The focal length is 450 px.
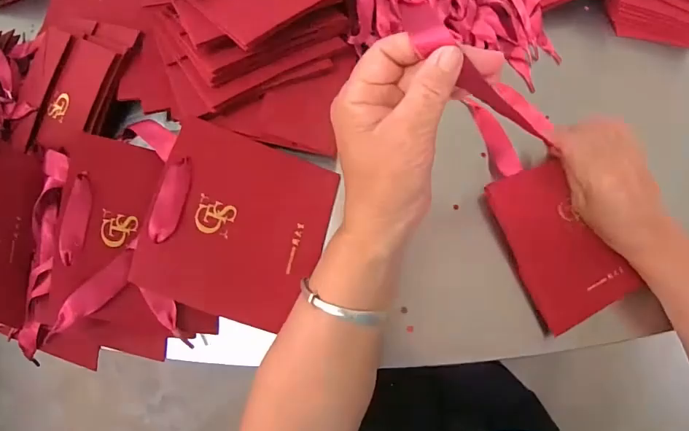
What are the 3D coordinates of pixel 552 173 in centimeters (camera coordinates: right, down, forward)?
(18.1, -3.6, 36.3)

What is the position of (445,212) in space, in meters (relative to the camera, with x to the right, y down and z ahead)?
(0.086, -0.003, 0.378)

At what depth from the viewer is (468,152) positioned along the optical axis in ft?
1.298

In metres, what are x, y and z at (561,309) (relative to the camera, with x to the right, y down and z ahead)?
(0.176, 0.082, 0.335)

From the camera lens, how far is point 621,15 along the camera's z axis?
0.425 metres

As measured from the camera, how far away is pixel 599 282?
342 millimetres

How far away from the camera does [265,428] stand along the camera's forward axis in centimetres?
28.1

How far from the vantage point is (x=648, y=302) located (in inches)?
13.30

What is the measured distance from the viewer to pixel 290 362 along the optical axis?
27.5 cm

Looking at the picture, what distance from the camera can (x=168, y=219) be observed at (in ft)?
1.037

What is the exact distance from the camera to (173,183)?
0.325 metres

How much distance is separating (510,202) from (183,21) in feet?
1.055

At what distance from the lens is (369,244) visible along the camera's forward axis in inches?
10.07
